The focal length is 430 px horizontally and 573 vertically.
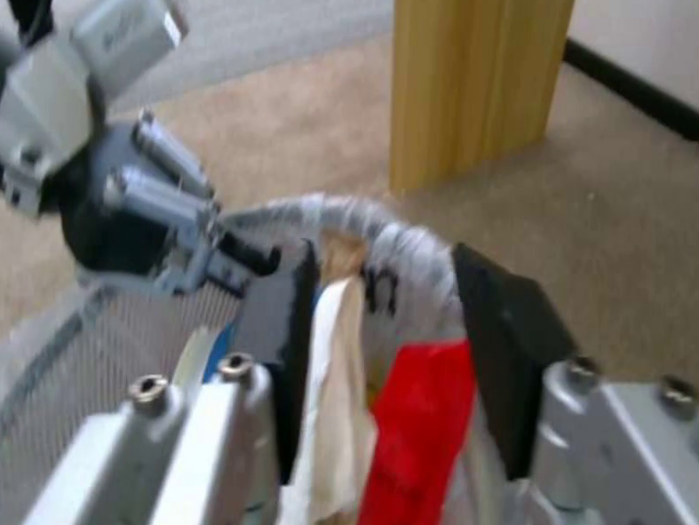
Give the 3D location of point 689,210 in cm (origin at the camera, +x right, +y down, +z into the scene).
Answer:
(64.2, -7.3, 79.8)

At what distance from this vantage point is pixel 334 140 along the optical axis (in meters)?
1.010

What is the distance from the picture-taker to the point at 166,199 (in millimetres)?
182

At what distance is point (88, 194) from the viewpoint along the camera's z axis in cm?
16.7

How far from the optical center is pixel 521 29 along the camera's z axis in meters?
0.820

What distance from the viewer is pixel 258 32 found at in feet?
4.649

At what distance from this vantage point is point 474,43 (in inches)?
30.90

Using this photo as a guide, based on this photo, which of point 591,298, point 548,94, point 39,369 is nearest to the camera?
point 39,369

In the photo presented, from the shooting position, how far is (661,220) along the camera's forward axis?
0.788 m

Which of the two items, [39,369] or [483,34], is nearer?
[39,369]

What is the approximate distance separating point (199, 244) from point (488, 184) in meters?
0.787

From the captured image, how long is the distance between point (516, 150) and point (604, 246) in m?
0.265

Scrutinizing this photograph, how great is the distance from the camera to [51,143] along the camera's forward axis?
163 mm

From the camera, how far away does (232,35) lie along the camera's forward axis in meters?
1.407

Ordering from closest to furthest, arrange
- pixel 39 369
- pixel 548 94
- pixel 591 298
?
pixel 39 369, pixel 591 298, pixel 548 94

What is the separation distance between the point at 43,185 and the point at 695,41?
1.162 metres

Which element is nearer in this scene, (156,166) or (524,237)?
(156,166)

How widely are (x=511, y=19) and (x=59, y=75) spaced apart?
80.5 centimetres

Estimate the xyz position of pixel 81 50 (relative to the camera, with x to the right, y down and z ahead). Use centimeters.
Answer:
(-10.3, -6.1, 16.7)

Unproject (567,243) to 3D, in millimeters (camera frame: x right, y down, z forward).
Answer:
(396, -25, 772)

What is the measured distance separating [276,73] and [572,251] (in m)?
0.855

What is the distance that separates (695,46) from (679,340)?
55.1cm

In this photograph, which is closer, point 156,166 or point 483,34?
point 156,166
